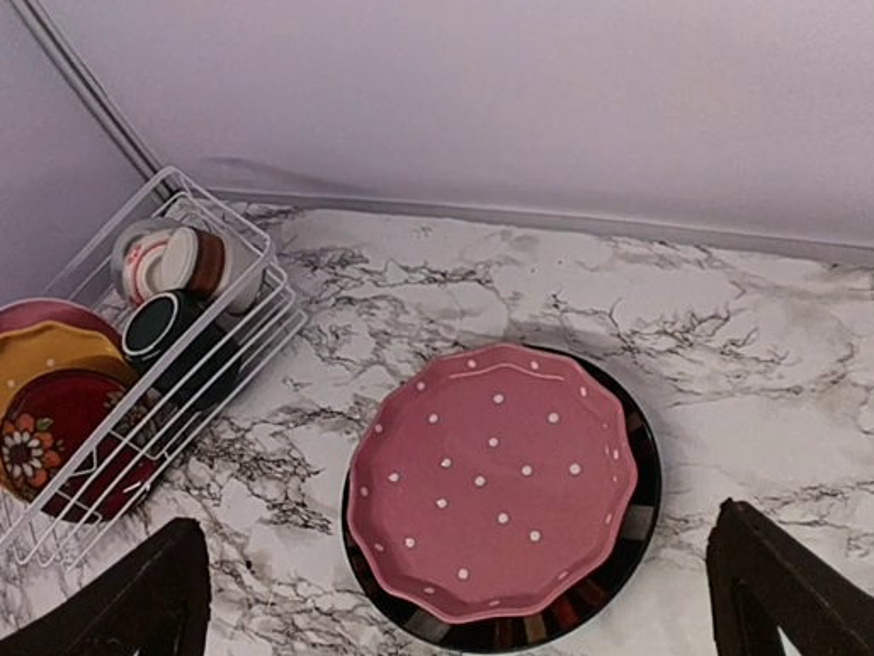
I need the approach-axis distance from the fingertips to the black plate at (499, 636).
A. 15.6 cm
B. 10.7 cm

B

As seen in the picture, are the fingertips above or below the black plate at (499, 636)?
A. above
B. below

A

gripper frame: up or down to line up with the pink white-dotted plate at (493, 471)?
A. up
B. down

B

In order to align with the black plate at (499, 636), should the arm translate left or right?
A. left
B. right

B

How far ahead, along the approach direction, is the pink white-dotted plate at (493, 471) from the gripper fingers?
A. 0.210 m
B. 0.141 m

A

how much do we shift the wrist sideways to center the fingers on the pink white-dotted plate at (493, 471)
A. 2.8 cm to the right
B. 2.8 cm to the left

A

